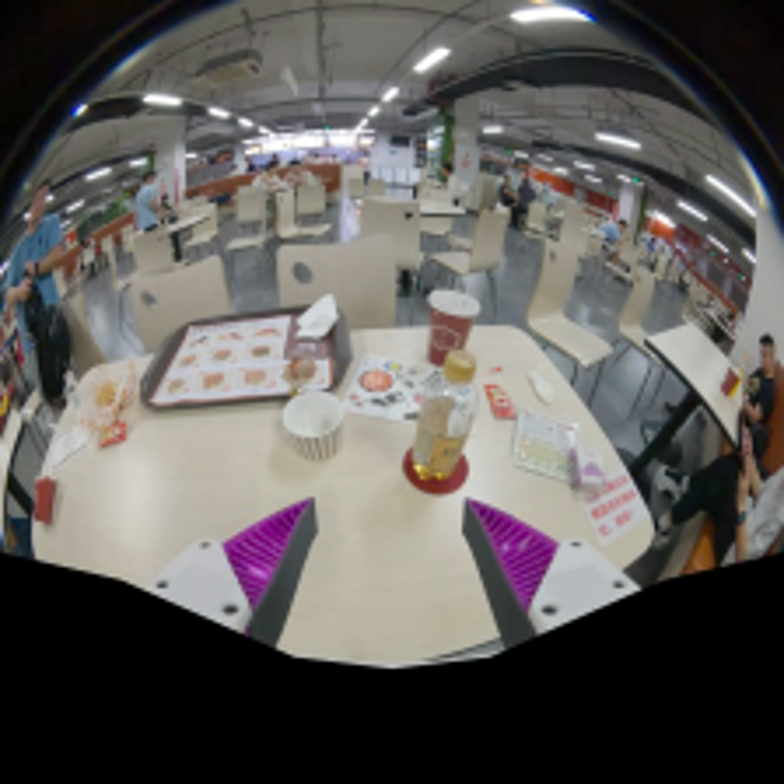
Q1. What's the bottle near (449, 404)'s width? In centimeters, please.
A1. about 5.4 cm

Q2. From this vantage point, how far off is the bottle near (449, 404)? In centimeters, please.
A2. about 29.5 cm

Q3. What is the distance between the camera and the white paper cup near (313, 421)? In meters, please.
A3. about 0.403 m

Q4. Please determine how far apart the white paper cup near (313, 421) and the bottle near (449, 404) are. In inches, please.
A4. about 7.8 in

